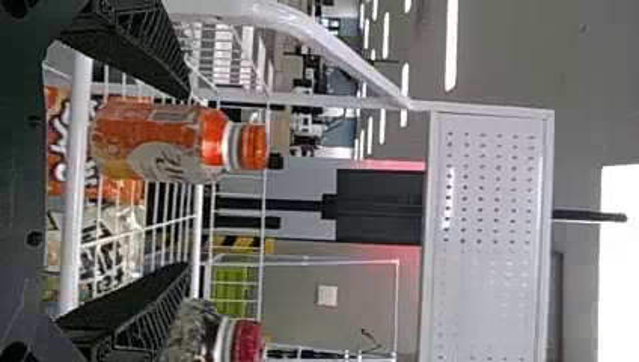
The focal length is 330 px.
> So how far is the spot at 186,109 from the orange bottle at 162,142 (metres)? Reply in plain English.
Somewhere around 0.033 m.
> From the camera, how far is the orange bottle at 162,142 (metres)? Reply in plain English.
It's 0.242 m away.
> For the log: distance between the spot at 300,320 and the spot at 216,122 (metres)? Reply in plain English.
My estimate is 2.112 m.
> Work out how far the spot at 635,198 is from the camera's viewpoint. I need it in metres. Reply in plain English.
About 1.609 m.
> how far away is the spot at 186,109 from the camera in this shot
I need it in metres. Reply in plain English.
That's 0.254 m.
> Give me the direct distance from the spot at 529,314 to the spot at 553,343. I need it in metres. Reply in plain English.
The distance is about 2.172 m.
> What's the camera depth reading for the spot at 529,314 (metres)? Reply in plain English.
About 0.487 m.
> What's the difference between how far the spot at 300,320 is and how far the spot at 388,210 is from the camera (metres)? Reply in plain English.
Close to 0.681 m.
